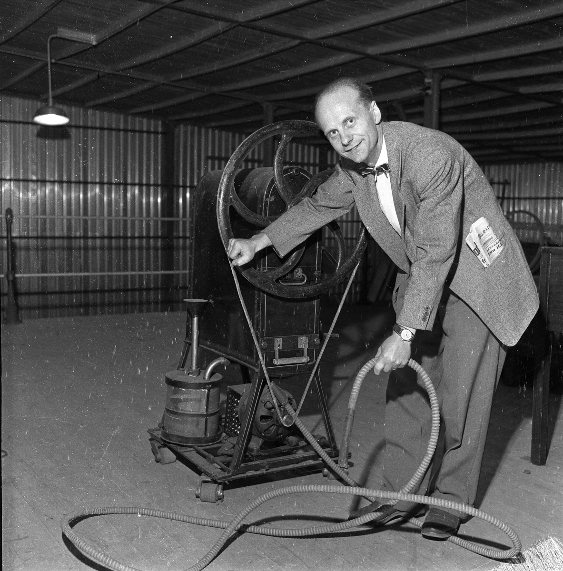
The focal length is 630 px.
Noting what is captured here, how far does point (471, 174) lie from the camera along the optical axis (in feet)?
6.68

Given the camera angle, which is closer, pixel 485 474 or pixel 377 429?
pixel 485 474

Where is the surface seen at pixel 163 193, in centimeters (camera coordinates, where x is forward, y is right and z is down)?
(1324, -248, -193)

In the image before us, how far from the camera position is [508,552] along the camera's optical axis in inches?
82.2

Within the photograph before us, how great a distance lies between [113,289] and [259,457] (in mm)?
12026

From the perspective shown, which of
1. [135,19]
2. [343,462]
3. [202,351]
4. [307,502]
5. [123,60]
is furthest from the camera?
[123,60]

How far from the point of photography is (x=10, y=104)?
10.7 meters

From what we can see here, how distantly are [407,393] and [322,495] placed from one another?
68cm

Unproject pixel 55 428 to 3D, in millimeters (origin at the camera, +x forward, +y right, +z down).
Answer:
(3553, -1273, 802)

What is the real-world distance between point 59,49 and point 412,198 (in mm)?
6204

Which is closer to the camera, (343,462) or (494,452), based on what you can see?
(343,462)

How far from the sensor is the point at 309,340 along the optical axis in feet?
9.30

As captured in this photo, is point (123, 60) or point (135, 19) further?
point (123, 60)

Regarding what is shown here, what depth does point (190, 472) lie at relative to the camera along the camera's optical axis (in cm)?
295

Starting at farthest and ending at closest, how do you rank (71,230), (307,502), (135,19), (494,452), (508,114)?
(71,230) > (508,114) > (135,19) > (494,452) > (307,502)

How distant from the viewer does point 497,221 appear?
81.4 inches

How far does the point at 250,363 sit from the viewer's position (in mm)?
2750

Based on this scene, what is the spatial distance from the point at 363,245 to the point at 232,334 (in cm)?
73

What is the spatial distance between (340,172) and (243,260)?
19.8 inches

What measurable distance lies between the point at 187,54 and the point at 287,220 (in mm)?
4998

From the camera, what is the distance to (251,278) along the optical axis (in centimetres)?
253

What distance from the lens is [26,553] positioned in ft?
7.00

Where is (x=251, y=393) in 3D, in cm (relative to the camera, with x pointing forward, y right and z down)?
(268, -13, 46)
